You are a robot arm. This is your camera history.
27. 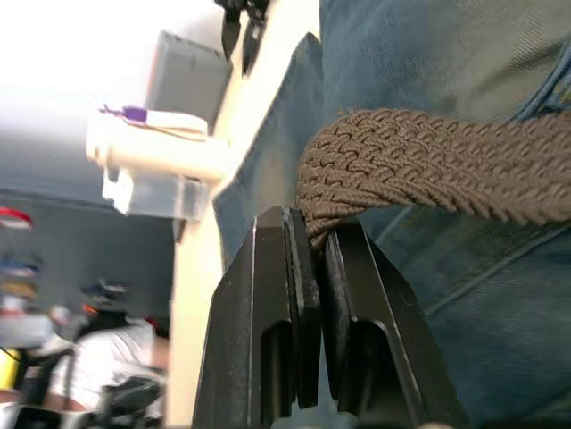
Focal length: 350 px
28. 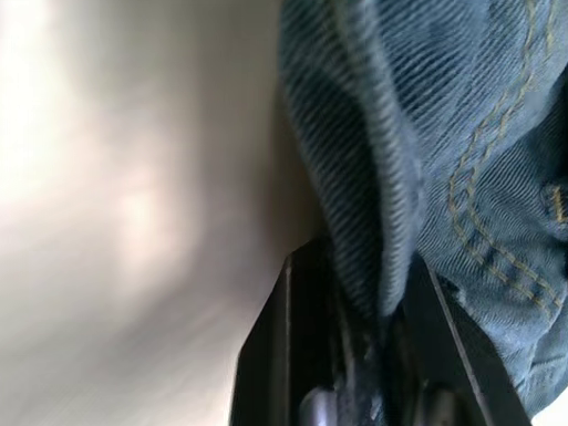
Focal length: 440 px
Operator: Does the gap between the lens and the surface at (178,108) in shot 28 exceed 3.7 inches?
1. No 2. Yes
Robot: 1. No
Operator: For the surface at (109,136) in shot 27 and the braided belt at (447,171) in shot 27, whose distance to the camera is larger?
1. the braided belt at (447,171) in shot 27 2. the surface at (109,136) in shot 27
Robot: 2. the surface at (109,136) in shot 27
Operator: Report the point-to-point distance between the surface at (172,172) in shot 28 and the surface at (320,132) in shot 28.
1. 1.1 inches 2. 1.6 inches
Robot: 1. 1.1 inches
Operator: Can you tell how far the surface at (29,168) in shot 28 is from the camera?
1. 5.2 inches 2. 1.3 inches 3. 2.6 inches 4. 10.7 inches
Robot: 3. 2.6 inches
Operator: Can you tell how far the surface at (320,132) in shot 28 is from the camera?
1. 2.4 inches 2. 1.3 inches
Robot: 1. 2.4 inches
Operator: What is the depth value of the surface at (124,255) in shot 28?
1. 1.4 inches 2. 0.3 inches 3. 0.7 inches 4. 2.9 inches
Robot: 4. 2.9 inches
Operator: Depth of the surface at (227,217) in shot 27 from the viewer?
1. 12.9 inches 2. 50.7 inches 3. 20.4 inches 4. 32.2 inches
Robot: 3. 20.4 inches
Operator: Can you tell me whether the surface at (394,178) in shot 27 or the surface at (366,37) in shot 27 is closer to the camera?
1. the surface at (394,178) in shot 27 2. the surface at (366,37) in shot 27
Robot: 1. the surface at (394,178) in shot 27
